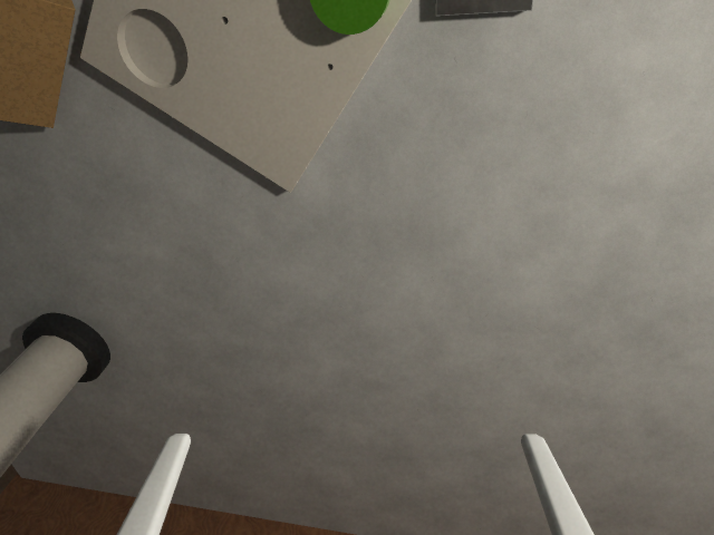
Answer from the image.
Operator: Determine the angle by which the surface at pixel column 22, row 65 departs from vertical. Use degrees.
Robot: 46 deg
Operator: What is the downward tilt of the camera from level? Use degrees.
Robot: 54 deg
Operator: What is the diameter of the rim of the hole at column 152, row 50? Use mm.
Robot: 50 millimeters
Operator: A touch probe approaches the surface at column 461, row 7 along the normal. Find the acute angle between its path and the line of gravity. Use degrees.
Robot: 0 deg
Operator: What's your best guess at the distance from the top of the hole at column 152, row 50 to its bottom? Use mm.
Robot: 9 millimeters
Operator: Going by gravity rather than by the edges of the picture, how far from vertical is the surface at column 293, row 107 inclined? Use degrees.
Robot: 90 deg
